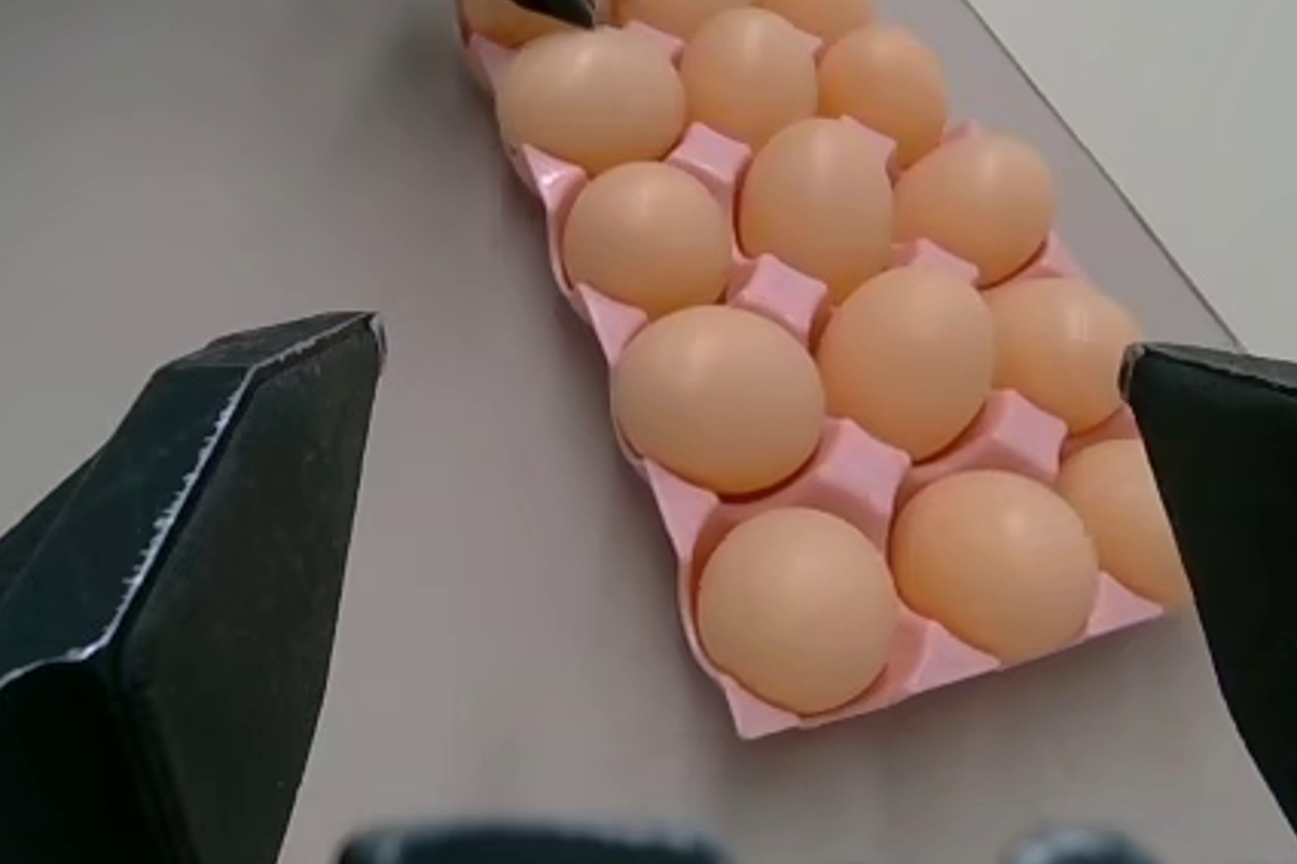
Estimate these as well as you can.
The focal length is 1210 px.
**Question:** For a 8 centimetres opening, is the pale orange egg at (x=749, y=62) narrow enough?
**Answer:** yep

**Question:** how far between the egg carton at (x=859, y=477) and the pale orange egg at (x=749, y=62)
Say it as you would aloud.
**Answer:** twelve centimetres

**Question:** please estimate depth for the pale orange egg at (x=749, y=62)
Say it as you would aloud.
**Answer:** thirty-two centimetres

